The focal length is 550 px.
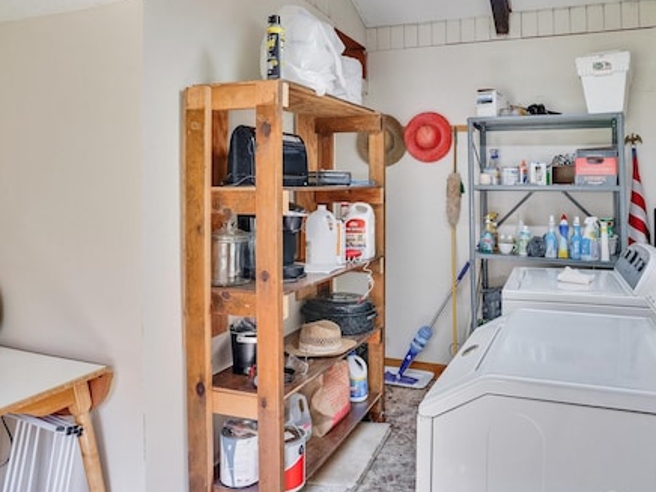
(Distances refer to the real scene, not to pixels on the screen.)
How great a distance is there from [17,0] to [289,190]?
1.18m

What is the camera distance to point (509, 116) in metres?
3.25

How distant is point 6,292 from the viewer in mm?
2284

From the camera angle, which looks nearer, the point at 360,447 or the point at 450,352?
the point at 360,447

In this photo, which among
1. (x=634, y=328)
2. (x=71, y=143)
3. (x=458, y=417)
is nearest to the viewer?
(x=458, y=417)

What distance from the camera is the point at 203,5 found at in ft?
7.43

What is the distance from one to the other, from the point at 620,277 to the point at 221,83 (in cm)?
194

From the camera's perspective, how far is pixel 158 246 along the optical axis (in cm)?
206

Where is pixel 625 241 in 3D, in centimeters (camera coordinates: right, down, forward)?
(166, -3, 305)

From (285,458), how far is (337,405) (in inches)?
28.1

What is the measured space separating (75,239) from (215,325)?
2.15ft

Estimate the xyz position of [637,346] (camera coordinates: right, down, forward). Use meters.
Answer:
(0.88, 0.29, 1.56)

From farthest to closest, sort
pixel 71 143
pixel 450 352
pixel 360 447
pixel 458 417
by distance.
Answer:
pixel 450 352 → pixel 360 447 → pixel 71 143 → pixel 458 417

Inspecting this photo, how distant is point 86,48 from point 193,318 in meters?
1.08

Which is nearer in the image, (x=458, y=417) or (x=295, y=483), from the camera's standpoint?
(x=458, y=417)

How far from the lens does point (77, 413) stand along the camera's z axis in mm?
1923

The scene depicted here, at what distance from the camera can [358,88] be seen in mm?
2811

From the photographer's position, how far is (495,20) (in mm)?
3534

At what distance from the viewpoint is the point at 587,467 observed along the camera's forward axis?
1229 mm

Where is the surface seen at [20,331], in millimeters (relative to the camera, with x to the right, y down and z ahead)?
(-1233, 343, 2258)

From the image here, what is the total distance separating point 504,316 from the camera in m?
2.02

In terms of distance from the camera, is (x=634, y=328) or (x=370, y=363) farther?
(x=370, y=363)

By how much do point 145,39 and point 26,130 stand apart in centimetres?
65
